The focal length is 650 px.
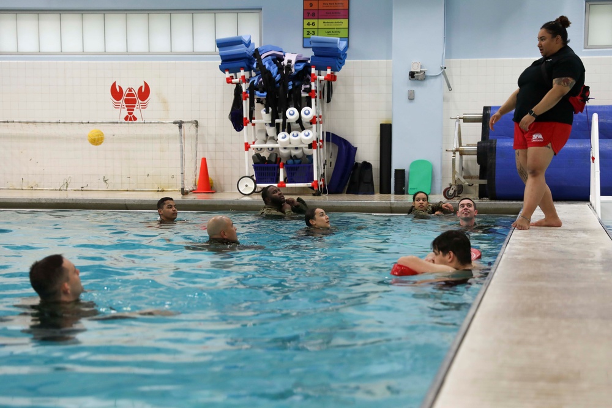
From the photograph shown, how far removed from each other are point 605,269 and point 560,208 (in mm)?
3776

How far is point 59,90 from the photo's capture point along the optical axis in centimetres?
1140

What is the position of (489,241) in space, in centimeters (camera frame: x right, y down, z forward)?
(168, 35, 600)

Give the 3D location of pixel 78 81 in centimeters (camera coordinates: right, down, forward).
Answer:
(-394, -213, 1134)

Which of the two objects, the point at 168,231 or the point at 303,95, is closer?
the point at 168,231

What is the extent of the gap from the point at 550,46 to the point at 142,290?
3.40 metres

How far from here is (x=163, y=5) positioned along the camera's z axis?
11078 mm

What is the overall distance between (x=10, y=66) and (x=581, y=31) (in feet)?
31.2

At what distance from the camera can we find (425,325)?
9.72 ft

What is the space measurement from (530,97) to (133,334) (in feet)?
11.6

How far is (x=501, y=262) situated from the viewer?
3.77 metres

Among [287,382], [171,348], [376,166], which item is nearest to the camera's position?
[287,382]

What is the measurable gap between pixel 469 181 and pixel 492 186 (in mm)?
1107

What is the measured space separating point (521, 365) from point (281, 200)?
5.93 metres

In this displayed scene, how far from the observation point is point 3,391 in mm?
2311

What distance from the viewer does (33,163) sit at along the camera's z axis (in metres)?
11.5

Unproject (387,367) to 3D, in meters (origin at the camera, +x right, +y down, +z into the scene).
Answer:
(0.30, 0.61, 2.42)

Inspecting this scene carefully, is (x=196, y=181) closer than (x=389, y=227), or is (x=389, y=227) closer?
(x=389, y=227)

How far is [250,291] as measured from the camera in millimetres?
3898

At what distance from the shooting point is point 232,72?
391 inches

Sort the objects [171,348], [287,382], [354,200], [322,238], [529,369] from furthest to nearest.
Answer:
1. [354,200]
2. [322,238]
3. [171,348]
4. [287,382]
5. [529,369]

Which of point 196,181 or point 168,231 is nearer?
point 168,231

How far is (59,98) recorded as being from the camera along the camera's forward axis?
1144 centimetres
